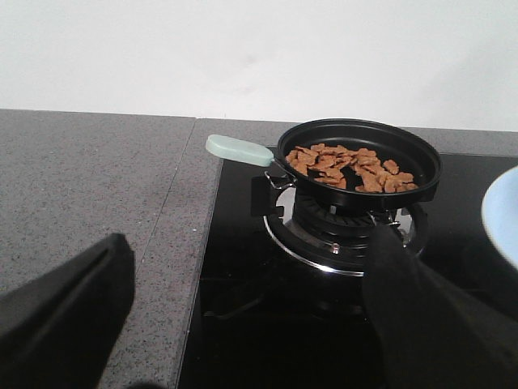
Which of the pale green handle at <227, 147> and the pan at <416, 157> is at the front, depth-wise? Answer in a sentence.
Looking at the pale green handle at <227, 147> and the pan at <416, 157>, what sits nearer the lens is the pale green handle.
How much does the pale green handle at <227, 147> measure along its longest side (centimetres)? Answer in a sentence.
The longest side of the pale green handle at <227, 147> is approximately 6.3 centimetres.
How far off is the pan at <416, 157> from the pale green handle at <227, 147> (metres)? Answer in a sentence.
The straight-line distance between the pale green handle at <227, 147> and the pan at <416, 157> is 0.221 metres.
